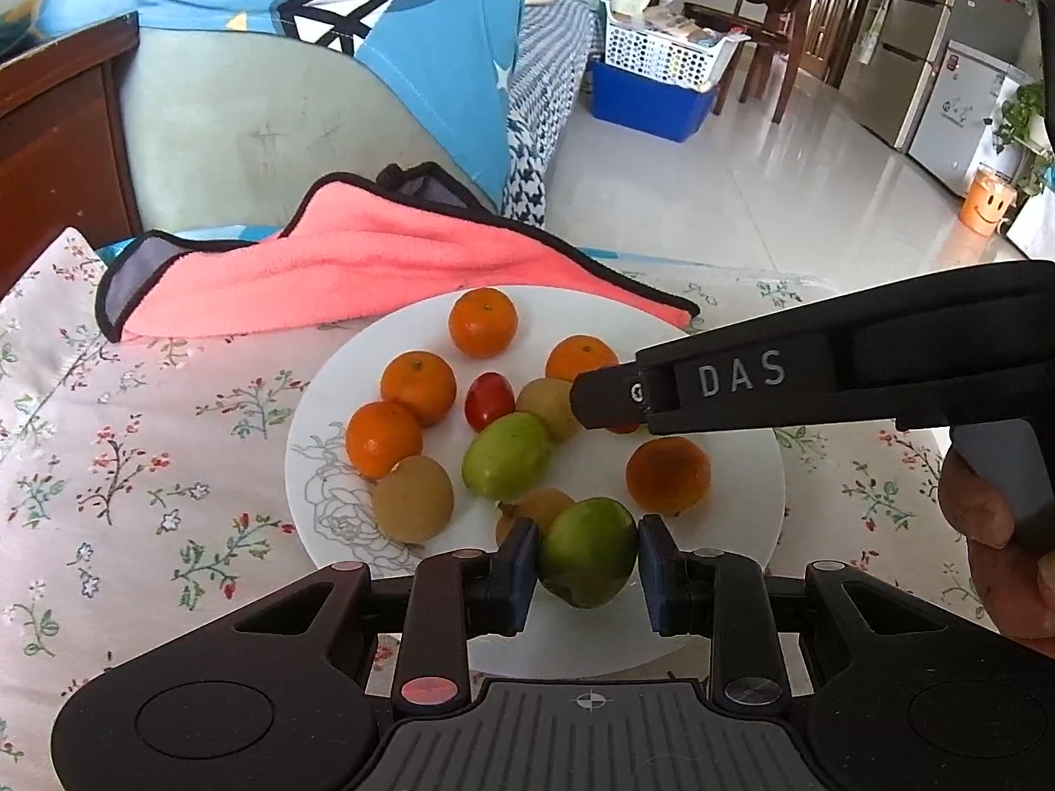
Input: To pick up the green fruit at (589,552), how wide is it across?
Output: 2.4 centimeters
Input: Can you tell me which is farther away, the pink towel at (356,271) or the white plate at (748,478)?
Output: the pink towel
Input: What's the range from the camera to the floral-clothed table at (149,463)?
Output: 18.7 centimeters
